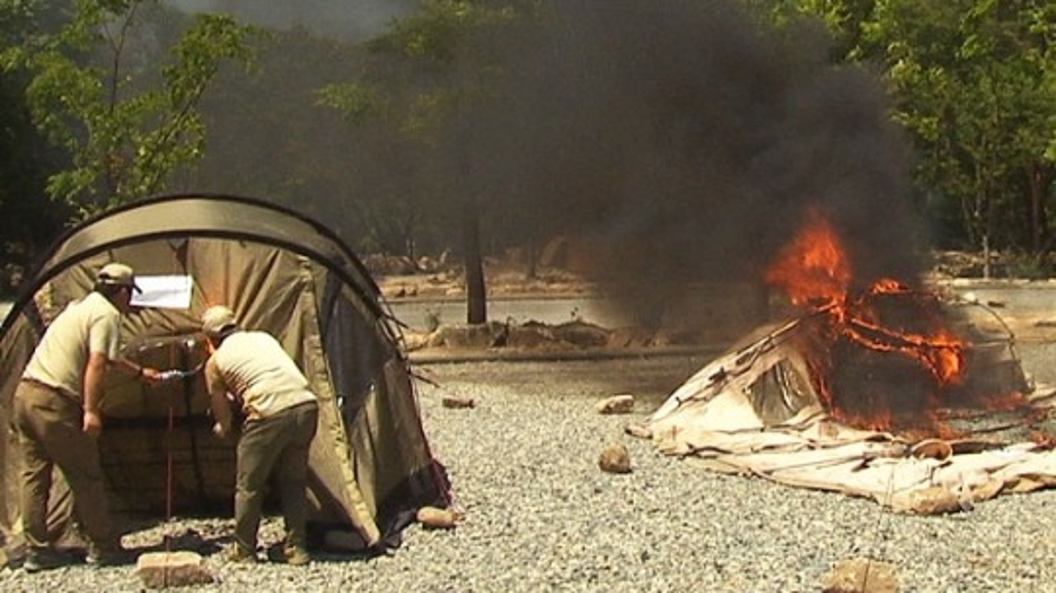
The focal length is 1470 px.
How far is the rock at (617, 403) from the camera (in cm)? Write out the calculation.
Opposite edges: (595, 405), (634, 403)
Actual size: about 39.0 cm
Size in the image = sqrt((634 - 595)^2 + (405 - 403)^2) = 39 px
Depth = focal length * actual size / size in the image = 1470 * 39.0 / 39 = 1470.0 cm
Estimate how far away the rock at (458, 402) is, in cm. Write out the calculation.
Opposite edges: (441, 402), (475, 402)
Actual size: about 36.9 cm
Size in the image = 475 - 441 = 34 px
Depth = focal length * actual size / size in the image = 1470 * 36.9 / 34 = 1595.4 cm
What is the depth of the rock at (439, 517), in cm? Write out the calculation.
Opposite edges: (415, 515), (457, 521)
Actual size: about 27.5 cm
Size in the image = sqrt((457 - 415)^2 + (521 - 515)^2) = 42 px
Depth = focal length * actual size / size in the image = 1470 * 27.5 / 42 = 962.5 cm
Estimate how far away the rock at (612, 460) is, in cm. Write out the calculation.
Opposite edges: (597, 461), (631, 461)
Actual size: about 26.0 cm
Size in the image = 631 - 597 = 34 px
Depth = focal length * actual size / size in the image = 1470 * 26.0 / 34 = 1124.1 cm
